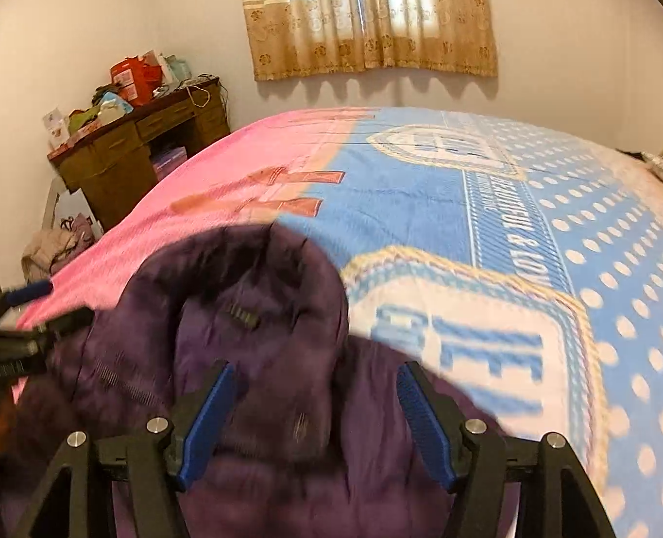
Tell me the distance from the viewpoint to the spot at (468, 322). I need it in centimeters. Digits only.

24.4

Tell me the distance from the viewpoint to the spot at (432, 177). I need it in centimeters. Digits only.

45.5

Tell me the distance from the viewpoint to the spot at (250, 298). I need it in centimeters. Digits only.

25.6

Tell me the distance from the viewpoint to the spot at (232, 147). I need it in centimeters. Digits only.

69.9

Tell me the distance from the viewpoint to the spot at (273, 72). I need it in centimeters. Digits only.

154.1

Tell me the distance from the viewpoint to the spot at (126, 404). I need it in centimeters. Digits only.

18.0

